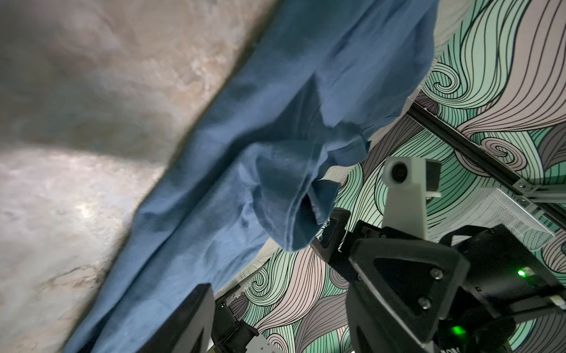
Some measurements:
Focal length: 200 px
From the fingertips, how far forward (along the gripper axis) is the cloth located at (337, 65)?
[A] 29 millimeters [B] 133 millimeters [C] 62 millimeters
C

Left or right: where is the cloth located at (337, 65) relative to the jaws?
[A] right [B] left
A

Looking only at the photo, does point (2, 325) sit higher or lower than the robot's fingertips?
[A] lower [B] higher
A

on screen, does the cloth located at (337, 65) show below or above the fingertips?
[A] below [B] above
B

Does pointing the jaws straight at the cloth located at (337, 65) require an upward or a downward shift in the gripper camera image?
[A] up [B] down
A

